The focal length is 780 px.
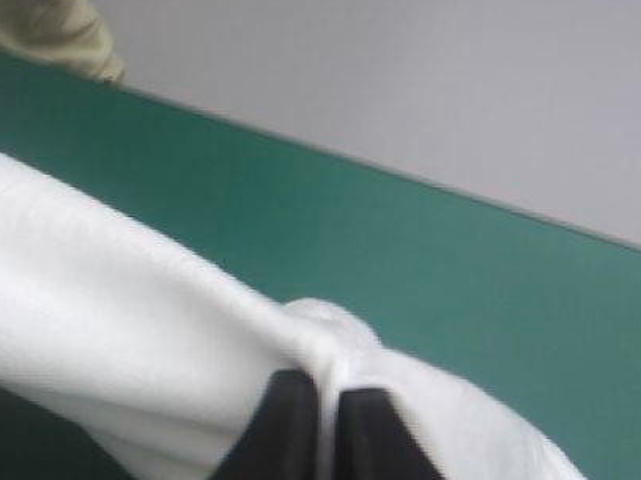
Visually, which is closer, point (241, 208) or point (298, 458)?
point (298, 458)

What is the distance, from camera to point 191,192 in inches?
19.92

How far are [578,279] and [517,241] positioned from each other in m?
0.044

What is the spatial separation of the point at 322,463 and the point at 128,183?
42.4 centimetres

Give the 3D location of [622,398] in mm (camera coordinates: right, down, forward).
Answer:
(167, 88, 435)

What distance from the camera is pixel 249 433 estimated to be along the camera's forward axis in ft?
0.320

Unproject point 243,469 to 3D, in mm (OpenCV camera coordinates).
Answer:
(-9, 26, 89)

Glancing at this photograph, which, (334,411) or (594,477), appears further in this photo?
(594,477)

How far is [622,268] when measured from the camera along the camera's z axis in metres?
0.493

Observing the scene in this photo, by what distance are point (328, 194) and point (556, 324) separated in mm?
165

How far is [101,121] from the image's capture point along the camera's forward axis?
0.540 m

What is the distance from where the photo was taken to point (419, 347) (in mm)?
446

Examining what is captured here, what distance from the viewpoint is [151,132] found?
0.537 m

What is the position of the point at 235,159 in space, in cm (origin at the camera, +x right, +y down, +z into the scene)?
(-5.8, -5.5, 52.7)

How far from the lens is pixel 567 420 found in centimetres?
42.4

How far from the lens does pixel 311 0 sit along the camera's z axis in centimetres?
195.3

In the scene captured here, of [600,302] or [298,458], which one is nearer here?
[298,458]

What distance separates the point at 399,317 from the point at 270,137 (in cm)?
16.6

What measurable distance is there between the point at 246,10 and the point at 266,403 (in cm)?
191.0

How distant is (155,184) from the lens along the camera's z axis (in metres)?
0.508

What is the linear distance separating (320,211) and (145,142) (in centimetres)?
13.2
